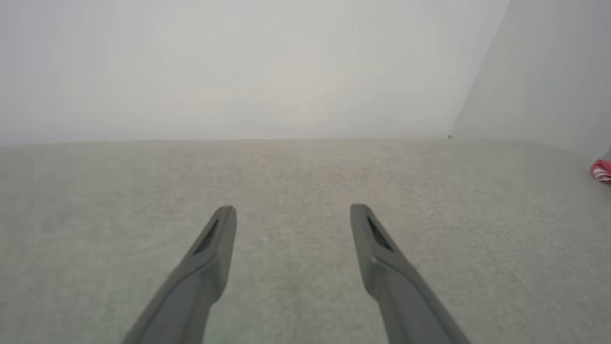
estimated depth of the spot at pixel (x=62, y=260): 6.5 in.
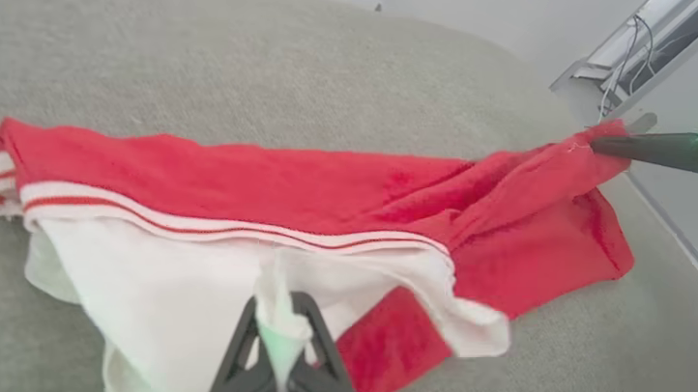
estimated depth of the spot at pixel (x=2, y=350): 5.7 in.
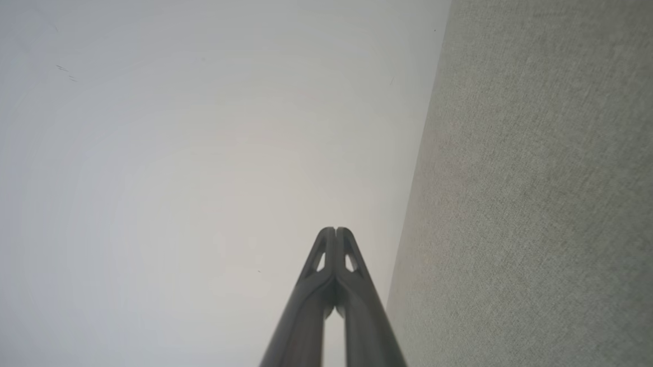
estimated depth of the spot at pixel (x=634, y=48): 4.2 in.
